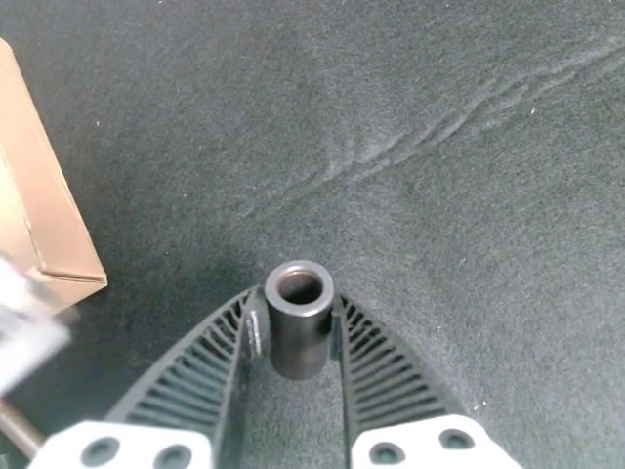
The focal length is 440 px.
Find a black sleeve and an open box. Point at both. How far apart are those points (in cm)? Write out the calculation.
Black sleeve: at (298, 318), depth ≈ 11.8 cm
Open box: at (39, 196), depth ≈ 18.8 cm
Difference in the image plane ≈ 12.0 cm
Depth difference = 18.8 - 11.8 = 7.0 cm
Distance = sqrt(difference in the image plane^2 + depth difference^2) = sqrt(12.0^2 + 7.0^2) = 13.9 cm
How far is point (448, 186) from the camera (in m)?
0.192
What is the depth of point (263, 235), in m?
0.198
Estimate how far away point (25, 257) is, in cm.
16.6
